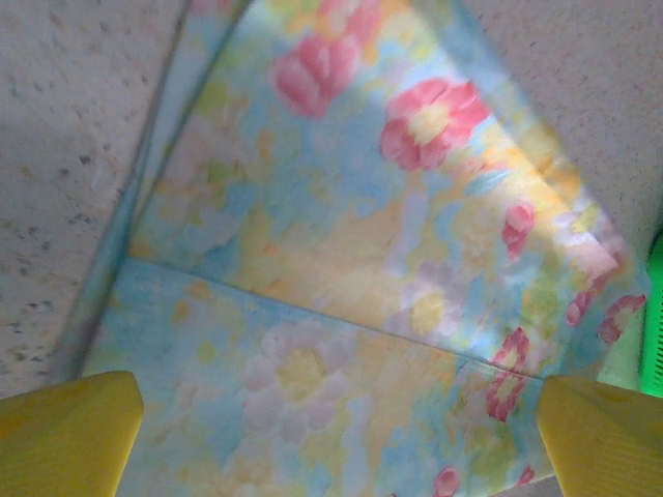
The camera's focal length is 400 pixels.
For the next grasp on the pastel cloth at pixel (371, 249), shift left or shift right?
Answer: Looks like right.
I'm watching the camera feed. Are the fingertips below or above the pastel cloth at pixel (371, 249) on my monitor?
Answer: The fingertips appear below the pastel cloth at pixel (371, 249) in the image.
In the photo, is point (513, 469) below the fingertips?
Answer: Yes.
